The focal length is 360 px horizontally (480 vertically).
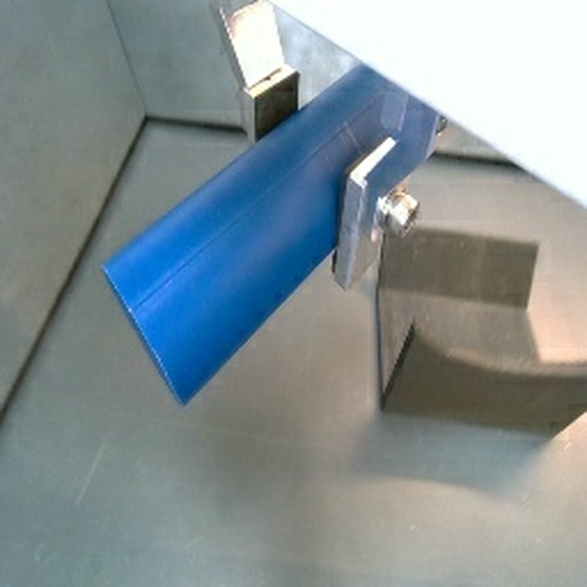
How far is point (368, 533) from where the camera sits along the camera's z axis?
8.32 inches

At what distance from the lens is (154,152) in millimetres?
373

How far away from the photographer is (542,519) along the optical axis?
0.218 meters

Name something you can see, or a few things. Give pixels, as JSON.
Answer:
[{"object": "fixture", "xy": [471, 345]}]

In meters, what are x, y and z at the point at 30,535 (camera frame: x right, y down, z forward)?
(-0.147, 0.104, 0.205)

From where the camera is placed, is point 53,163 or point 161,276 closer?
point 161,276

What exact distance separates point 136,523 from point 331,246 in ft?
0.564

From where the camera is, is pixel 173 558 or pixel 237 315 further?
pixel 173 558

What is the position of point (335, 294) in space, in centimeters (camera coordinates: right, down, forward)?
(4.0, -0.1, 29.3)

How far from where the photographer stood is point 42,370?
25.3 cm

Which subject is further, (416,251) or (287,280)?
(416,251)

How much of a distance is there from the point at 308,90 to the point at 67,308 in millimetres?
275

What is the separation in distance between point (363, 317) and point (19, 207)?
26.9 centimetres

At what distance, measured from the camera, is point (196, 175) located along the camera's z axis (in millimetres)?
358

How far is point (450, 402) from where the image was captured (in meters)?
0.231

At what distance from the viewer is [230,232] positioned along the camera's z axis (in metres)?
0.111

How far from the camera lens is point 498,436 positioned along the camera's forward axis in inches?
9.50

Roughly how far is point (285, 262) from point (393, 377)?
0.133 metres
